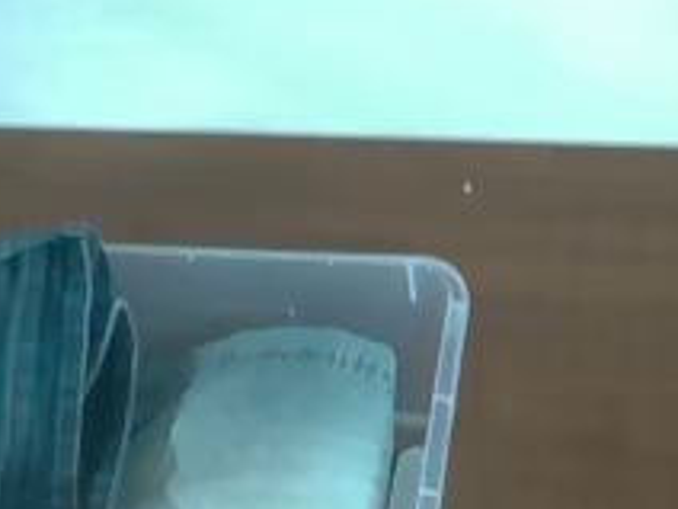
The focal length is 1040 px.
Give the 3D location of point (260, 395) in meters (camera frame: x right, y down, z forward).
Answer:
(-0.040, 0.072, 0.527)

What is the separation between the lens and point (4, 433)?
1.686 ft

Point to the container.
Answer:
[426,395]

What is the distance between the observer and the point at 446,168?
792 mm

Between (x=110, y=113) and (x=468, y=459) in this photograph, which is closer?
(x=468, y=459)

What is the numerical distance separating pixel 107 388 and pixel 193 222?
10.61 inches

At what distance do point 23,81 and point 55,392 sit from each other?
1.380ft

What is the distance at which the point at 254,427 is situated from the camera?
51.5 cm

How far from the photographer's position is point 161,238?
0.781 metres

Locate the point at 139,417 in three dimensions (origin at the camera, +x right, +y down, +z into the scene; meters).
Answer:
(-0.109, 0.088, 0.557)

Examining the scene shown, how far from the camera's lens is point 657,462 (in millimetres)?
606

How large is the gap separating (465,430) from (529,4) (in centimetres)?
29.2

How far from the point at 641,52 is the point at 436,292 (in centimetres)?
28.3

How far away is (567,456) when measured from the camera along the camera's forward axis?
61.6 centimetres

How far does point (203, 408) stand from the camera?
0.538 metres

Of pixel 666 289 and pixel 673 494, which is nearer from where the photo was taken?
pixel 673 494

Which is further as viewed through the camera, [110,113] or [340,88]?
[110,113]

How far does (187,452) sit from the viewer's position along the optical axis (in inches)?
20.56
